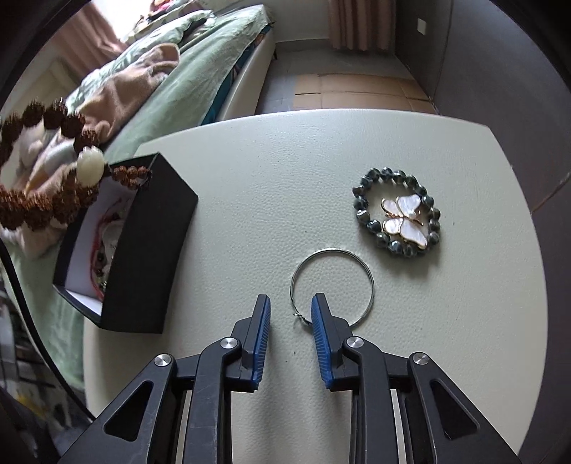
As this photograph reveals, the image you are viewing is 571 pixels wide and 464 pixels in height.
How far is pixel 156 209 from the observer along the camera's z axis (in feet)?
0.40

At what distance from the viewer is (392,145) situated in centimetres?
15.1

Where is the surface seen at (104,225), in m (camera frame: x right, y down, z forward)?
(-0.172, -0.019, 0.150)

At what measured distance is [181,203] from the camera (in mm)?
146

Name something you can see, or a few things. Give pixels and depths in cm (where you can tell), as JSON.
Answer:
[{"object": "black box", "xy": [143, 257], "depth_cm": 11.4}, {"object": "pale round bead", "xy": [91, 166]}, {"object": "red cord", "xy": [98, 243]}, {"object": "white butterfly ornament", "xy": [405, 220], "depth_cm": 12.4}]

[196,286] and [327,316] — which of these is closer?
[327,316]

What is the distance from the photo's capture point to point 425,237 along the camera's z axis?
0.12 m

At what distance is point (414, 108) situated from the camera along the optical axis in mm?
721

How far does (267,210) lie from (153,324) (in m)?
0.11

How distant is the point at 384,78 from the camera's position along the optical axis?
2.720 feet

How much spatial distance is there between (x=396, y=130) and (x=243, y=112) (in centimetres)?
58.1

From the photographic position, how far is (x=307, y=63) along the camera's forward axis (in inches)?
38.30

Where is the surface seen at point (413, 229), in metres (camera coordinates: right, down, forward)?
(0.077, -0.010, 0.120)

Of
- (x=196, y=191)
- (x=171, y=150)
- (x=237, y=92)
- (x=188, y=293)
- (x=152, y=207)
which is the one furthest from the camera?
(x=237, y=92)

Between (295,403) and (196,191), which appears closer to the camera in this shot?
(295,403)

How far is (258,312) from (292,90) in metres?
1.11

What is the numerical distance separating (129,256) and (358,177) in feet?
0.52

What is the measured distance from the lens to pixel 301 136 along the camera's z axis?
0.17m
